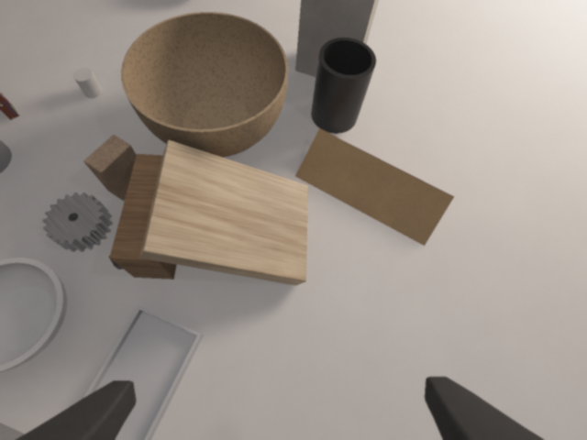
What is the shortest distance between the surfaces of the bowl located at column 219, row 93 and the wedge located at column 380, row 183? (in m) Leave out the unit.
0.04
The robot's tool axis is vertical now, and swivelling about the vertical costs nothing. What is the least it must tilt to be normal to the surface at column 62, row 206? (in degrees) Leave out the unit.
0
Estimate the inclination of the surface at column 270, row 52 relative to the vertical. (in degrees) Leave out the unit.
5
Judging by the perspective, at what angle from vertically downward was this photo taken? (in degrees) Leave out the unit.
25
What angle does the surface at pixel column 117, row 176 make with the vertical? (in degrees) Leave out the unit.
0
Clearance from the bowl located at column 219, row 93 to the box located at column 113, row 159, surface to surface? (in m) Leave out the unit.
0.02
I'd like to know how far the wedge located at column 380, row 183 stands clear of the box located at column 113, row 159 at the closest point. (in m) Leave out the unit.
0.15
